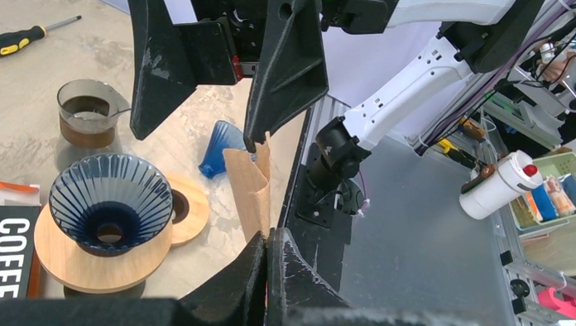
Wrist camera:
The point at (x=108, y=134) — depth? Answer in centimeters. 46.6 cm.
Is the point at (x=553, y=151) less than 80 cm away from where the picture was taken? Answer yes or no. No.
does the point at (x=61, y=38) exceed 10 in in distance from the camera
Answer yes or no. Yes.
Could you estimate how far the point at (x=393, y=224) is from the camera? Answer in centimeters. 71.3 cm.
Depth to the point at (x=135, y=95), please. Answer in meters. 0.248 m.
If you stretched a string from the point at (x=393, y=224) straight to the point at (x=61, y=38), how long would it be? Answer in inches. 28.6 in.
